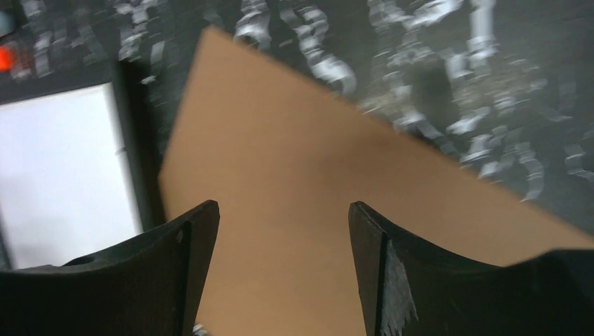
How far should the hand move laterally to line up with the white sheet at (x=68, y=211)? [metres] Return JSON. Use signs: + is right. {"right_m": -0.28}
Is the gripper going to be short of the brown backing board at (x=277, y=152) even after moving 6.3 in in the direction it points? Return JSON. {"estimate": false}
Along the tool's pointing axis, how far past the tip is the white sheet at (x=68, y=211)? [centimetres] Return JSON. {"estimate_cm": 13}
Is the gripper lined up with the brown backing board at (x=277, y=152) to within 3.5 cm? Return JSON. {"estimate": false}
